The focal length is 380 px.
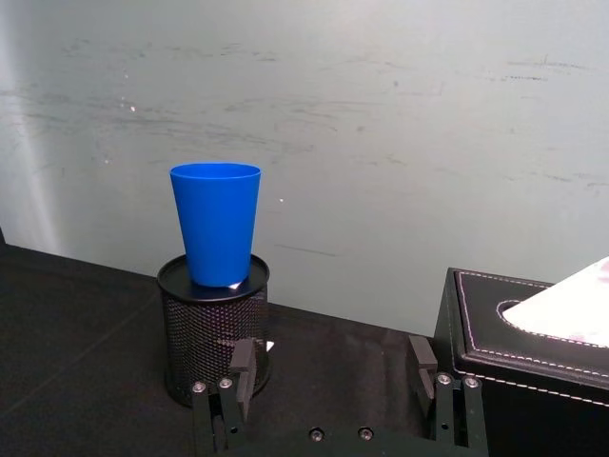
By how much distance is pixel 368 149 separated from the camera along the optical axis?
0.604 metres

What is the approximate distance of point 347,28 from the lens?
1.828 ft

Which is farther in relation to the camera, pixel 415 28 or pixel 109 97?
pixel 109 97

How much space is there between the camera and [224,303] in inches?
9.95

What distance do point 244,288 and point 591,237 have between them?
0.530 m

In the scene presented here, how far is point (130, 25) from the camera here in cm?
67.8

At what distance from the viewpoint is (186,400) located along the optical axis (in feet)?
0.943

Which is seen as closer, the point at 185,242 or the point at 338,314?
the point at 185,242

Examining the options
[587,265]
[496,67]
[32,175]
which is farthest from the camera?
[32,175]

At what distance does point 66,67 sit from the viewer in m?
0.756

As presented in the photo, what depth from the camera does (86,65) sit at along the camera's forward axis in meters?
0.739

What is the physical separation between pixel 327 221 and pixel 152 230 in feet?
1.315

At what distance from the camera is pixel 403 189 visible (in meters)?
0.605

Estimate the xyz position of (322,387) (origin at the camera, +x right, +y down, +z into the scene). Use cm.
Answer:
(1.5, 13.3, 31.2)

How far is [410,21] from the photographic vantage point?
1.730 feet

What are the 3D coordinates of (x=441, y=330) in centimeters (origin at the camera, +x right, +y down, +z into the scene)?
(11.8, 8.7, 32.1)

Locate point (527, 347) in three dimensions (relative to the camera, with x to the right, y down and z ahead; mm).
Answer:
(136, 71, 225)

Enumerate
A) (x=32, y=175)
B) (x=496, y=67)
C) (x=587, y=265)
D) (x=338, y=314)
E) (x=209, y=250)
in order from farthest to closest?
(x=32, y=175), (x=338, y=314), (x=587, y=265), (x=496, y=67), (x=209, y=250)

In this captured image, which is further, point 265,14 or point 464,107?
point 265,14

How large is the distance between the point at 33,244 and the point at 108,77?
52.6 centimetres

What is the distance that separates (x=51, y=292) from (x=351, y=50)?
1.703ft

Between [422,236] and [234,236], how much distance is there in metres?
0.436

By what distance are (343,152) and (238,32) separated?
0.866ft
